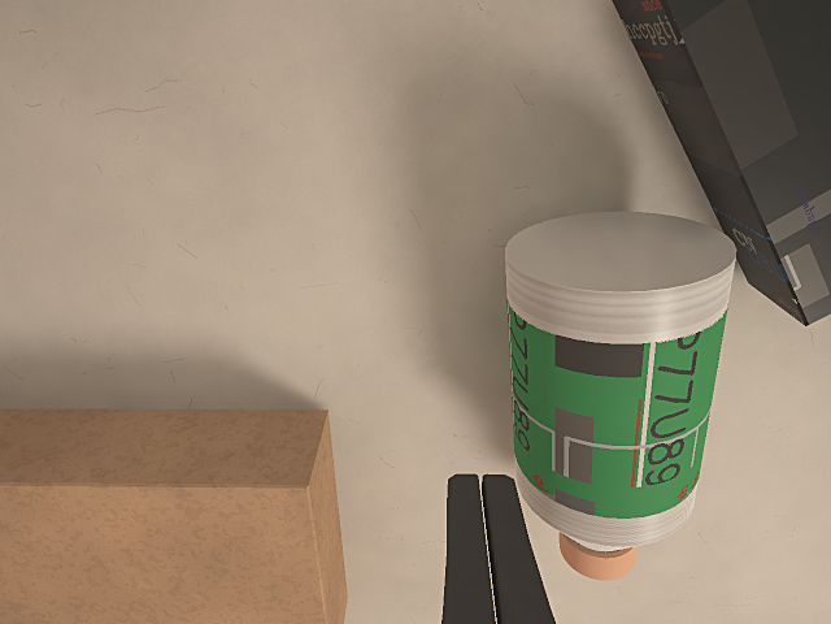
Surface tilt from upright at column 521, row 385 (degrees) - 17 degrees
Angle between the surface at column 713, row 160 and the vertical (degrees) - 0 degrees
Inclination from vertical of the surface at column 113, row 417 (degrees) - 0 degrees
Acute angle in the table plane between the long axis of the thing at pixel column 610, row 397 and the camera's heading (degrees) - 9 degrees
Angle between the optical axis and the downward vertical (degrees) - 28 degrees
